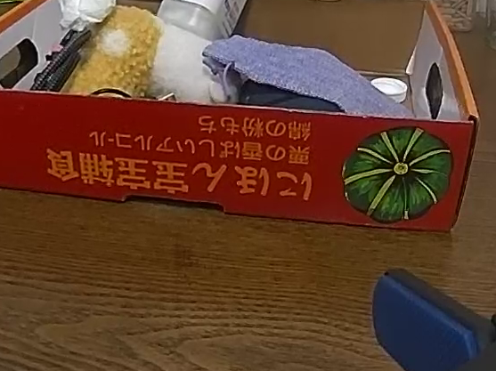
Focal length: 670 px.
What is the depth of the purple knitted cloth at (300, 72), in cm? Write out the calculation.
Real span: about 12.8 cm
Opposite edges: (206, 47), (384, 94)
Span in pixels = sqrt((384 - 206)^2 + (94 - 47)^2) = 184 px
Distance = focal length * real span / span in pixels = 670 * 12.8 / 184 = 46.6 cm
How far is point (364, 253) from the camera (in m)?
0.337
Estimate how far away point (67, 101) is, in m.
0.365
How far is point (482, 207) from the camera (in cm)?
36.4
